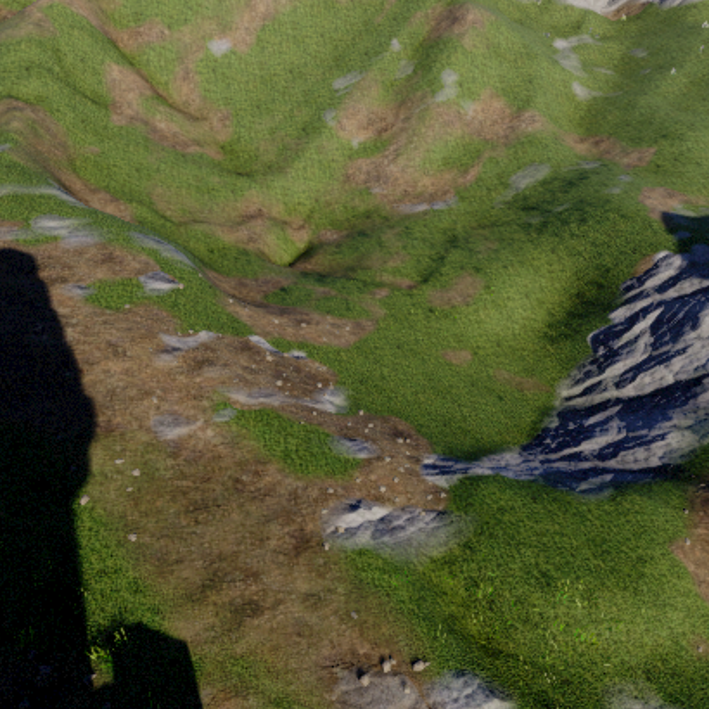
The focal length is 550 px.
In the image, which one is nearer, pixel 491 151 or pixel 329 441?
pixel 329 441

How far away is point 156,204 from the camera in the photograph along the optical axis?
4053 cm

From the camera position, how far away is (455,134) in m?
50.2

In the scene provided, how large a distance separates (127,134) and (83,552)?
122 feet

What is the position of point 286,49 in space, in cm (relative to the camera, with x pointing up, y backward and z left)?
(2724, -5467, 614)

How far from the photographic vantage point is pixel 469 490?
20.9m

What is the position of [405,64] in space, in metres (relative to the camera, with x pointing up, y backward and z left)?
(25.79, -54.04, -4.70)

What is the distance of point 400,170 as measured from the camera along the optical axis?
48.5m

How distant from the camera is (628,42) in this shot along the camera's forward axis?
60.7m

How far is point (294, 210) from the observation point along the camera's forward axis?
4685 centimetres

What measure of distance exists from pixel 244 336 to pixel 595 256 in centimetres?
2492

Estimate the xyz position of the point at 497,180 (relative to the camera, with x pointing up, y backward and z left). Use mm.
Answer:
(13885, -47323, -11739)

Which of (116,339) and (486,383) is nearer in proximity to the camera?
(116,339)

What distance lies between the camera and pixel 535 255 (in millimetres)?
39871

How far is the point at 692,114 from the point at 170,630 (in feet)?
186

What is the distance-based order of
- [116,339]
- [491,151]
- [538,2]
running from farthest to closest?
[538,2] → [491,151] → [116,339]

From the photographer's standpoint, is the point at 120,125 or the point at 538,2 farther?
the point at 538,2

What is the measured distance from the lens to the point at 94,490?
17900 mm

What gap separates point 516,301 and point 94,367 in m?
25.7

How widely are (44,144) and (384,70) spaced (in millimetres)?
29786

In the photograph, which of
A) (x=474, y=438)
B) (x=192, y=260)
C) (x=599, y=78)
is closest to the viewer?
(x=474, y=438)

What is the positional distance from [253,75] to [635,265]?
37.1 m

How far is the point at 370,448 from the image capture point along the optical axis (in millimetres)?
22350
